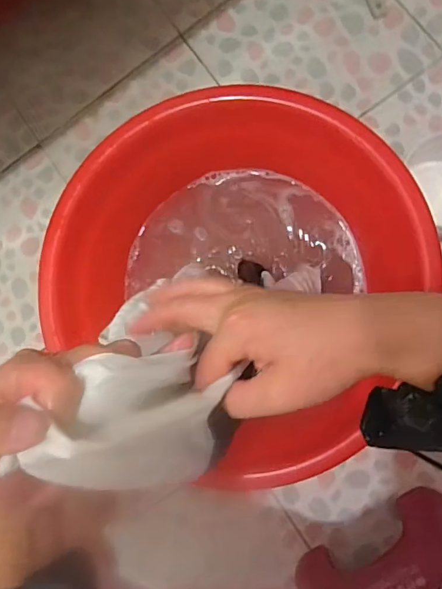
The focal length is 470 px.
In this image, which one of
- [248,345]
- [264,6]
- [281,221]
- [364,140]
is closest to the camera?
[248,345]

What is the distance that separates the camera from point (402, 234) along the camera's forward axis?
22.58 inches

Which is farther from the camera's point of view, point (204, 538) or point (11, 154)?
point (11, 154)

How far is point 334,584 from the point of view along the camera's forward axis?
673mm

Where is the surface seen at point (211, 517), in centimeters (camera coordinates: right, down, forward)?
(-1.5, 34.9, 74.1)

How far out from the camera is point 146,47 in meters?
0.812

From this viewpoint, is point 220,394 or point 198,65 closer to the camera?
point 220,394

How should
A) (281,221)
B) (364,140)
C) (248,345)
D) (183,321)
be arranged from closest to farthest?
(248,345), (183,321), (364,140), (281,221)

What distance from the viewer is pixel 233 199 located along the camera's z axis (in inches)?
28.27

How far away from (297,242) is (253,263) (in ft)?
0.252

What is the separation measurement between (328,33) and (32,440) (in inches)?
31.25

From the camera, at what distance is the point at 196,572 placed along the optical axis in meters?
0.726

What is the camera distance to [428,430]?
263 millimetres

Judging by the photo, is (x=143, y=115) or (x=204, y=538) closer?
(x=143, y=115)

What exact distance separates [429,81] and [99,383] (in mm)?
750

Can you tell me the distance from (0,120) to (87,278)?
0.405 m

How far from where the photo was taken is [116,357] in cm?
23.3

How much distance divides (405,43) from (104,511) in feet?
2.912

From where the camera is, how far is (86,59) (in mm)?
830

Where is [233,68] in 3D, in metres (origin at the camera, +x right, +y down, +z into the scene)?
(0.021, -0.384, 0.785)

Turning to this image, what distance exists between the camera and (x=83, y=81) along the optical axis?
2.724ft

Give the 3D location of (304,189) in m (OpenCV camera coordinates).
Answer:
(0.127, -0.159, 0.704)

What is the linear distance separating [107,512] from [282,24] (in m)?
0.845
